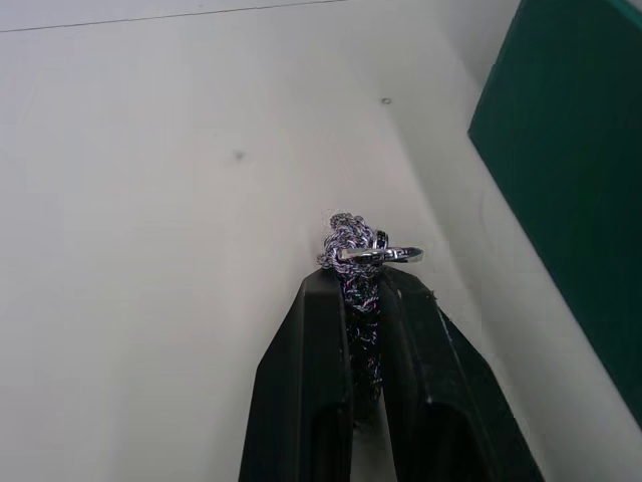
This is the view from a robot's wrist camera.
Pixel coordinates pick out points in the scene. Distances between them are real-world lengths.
Measure point [282, 333] to point [586, 99], straight line. 3.3 inches
between point [282, 333] and point [594, 342] which is further from camera point [594, 342]
Say the depth of point [632, 286]. 3.3 inches
Which of point [591, 375] and point [421, 328] is at the front, depth-wise? point [421, 328]
How far does the camera sit from point [586, 99]? 3.5 inches
In three-dimensional space, how far apart are point [532, 78] and point [591, 375]? 3.0 inches
Could you estimate how far point [532, 78] is from the camera? 4.1 inches
